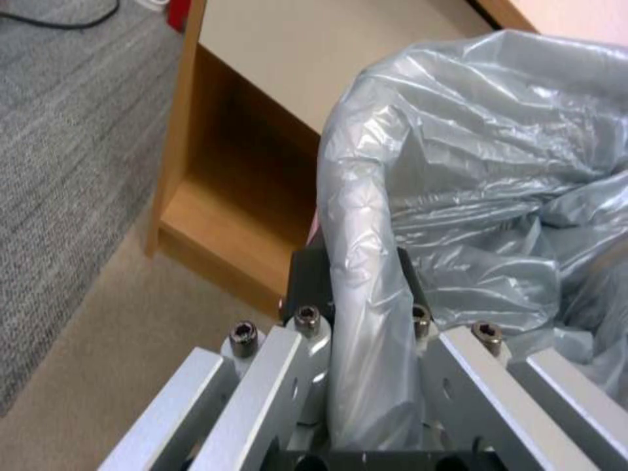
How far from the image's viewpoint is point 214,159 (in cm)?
53.3

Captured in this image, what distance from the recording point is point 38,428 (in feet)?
1.069

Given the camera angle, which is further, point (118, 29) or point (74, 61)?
point (118, 29)

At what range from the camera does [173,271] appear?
1.571ft

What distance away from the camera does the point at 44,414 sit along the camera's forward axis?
33.4 cm

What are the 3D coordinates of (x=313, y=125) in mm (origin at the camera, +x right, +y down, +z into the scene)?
(0, -84, 327)

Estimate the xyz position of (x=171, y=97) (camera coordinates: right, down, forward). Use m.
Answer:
(-0.295, -0.215, 0.665)

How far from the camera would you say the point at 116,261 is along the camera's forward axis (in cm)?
44.5

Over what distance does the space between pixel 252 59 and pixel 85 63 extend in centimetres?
47.9

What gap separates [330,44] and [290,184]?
1.092 feet

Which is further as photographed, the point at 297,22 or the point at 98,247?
the point at 98,247

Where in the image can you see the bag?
[491,163]

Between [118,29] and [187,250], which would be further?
[118,29]

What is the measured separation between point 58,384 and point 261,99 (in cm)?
47.6

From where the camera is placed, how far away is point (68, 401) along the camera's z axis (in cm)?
34.8

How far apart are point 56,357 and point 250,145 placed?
37.6cm

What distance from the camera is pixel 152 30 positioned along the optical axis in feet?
2.426

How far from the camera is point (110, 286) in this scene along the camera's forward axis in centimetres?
42.6
